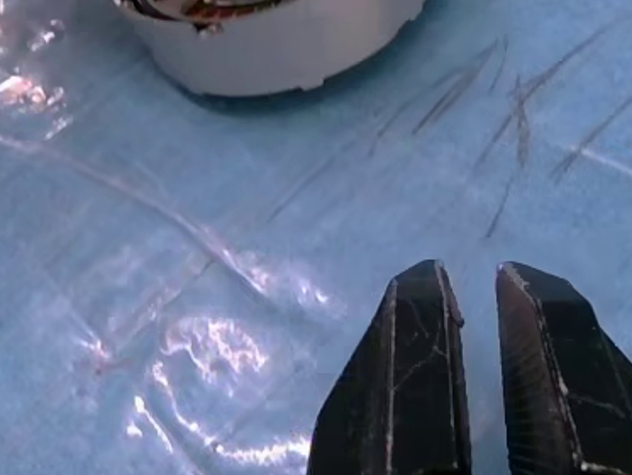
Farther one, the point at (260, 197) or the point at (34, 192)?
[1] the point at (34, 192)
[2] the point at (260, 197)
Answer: [1] the point at (34, 192)
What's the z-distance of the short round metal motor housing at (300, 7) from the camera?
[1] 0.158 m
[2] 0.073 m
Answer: [1] 0.158 m
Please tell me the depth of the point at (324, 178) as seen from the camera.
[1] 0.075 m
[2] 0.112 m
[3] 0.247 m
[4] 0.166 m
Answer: [4] 0.166 m
